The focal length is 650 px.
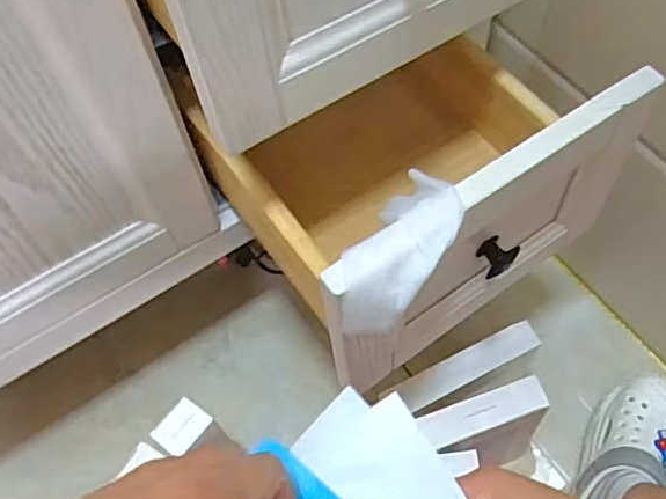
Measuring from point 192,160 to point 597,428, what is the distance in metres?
0.519

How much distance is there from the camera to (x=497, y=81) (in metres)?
0.569

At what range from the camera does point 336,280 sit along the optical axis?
1.236 ft

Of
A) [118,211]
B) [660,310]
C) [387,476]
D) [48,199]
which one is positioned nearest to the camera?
[387,476]

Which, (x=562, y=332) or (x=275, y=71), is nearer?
(x=275, y=71)

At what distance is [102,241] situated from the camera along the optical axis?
0.575 m

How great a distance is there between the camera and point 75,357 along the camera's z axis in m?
0.784

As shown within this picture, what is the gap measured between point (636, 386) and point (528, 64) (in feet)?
1.232

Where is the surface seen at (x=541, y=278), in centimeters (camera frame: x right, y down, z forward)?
(27.3, 3.8, 82.5)

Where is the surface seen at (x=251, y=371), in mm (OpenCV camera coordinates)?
(-95, 145, 785)

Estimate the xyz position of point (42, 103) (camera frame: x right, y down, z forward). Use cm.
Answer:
(-18.9, -9.6, 44.7)

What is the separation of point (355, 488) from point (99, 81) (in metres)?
0.314

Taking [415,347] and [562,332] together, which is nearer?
[415,347]

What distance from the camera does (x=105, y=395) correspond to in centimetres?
79.6

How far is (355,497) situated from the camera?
1.025ft

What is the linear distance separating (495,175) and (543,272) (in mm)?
463

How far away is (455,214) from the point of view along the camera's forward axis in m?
0.393

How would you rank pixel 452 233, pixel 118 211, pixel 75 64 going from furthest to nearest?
pixel 118 211
pixel 75 64
pixel 452 233

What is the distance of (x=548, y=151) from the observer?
0.418 meters

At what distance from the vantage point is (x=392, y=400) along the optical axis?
12.68 inches

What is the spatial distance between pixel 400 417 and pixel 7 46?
31.5cm

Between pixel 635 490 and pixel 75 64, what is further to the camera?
pixel 635 490

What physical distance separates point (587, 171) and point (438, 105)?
0.203 m
